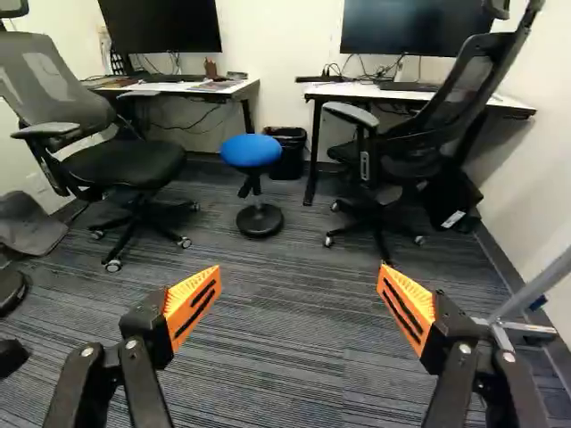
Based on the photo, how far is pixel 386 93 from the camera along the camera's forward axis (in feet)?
4.006

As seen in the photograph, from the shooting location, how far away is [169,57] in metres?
1.641

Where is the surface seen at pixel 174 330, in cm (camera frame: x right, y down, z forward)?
(-7.1, 6.3, 12.5)

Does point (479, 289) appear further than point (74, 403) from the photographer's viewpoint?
Yes

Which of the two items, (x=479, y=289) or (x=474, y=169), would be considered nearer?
(x=479, y=289)

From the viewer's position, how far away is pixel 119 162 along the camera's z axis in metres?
1.004

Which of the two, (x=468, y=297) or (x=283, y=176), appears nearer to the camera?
(x=468, y=297)

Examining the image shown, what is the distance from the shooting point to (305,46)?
151.0 cm

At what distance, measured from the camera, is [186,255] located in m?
1.273

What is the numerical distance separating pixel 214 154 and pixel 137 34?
1.006m

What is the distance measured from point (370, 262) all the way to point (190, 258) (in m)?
1.066

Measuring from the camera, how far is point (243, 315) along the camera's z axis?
1.005m

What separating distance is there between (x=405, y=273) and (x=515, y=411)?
126.0cm

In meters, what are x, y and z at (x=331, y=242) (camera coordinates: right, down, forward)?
(0.242, 0.123, 1.349)

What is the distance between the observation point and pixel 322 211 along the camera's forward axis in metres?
1.609

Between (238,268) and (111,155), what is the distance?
2.824ft

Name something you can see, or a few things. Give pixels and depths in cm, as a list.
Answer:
- black chair [393,151]: 86.7 cm
- grey office chair [125,166]: 98.3 cm
- blue stool [252,151]: 103.5 cm

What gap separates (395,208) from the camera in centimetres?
165.7
